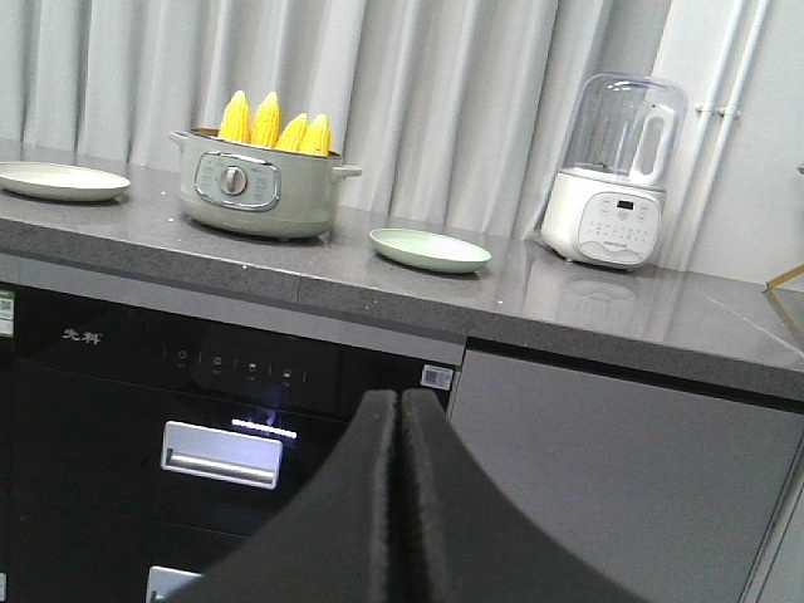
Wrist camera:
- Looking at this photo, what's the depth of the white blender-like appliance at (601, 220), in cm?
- Approx. 118.1 centimeters.
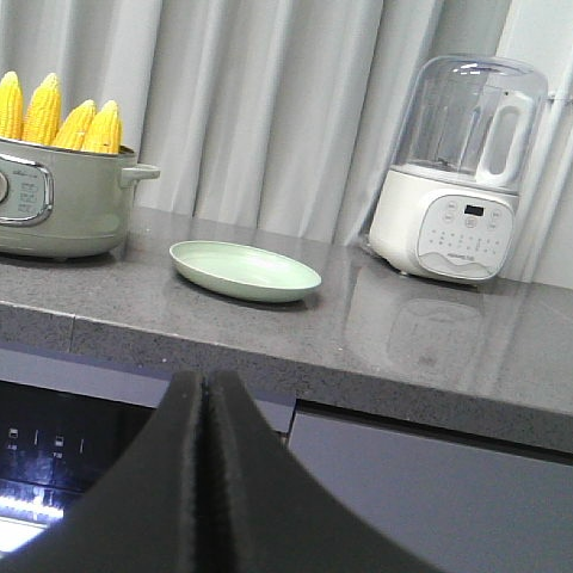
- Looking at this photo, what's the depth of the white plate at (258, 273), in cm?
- Approx. 80.3 centimeters.
